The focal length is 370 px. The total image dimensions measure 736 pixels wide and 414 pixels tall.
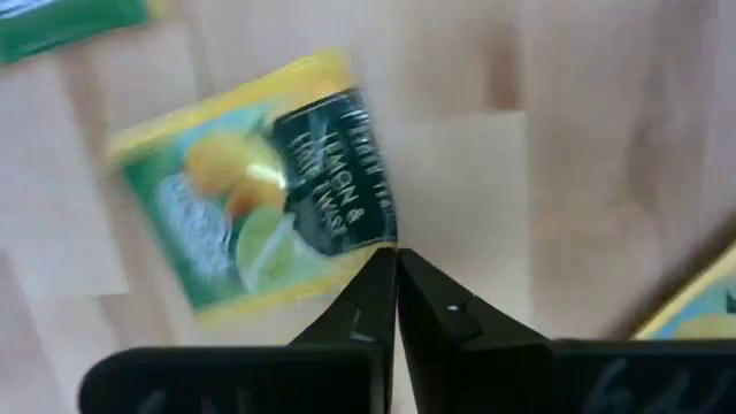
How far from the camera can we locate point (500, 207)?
10.6 centimetres

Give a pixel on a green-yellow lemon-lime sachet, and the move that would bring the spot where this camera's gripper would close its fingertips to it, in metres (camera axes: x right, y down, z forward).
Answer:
(254,183), offset (-0.044, -0.025, 0.002)

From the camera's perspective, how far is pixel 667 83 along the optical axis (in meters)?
0.094

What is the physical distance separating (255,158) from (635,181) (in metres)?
0.106

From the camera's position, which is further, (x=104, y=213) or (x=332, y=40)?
(x=104, y=213)

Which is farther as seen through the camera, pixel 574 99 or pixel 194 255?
pixel 194 255

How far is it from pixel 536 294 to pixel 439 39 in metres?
0.078

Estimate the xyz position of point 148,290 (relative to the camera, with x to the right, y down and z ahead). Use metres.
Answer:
(-0.075, 0.029, 0.129)

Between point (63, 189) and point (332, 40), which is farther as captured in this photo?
point (63, 189)

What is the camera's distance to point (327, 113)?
104 mm

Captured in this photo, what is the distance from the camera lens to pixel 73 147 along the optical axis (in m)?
0.119

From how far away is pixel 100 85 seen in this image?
0.369 ft

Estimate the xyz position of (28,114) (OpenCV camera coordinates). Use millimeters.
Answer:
(-107, -29, 118)

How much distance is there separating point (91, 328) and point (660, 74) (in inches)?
7.75

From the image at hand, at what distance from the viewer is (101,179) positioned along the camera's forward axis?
0.120 metres

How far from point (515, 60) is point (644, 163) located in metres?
0.044

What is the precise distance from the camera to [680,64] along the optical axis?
0.092m

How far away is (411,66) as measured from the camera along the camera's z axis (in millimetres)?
100
